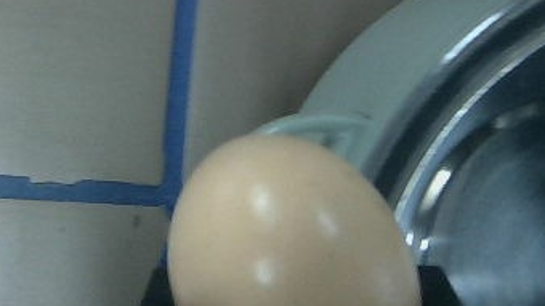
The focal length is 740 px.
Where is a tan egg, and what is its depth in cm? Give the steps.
Pixel: (294, 276)
Edges: (172, 281), (417, 281)
Apparent size = 417 - 172 = 245 px
True size ≈ 4.6 cm
Depth = focal length * true size / apparent size = 740 * 4.6 / 245 = 13.9 cm
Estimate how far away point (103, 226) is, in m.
0.33
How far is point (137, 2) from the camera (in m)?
0.33
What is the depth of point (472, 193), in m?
0.30
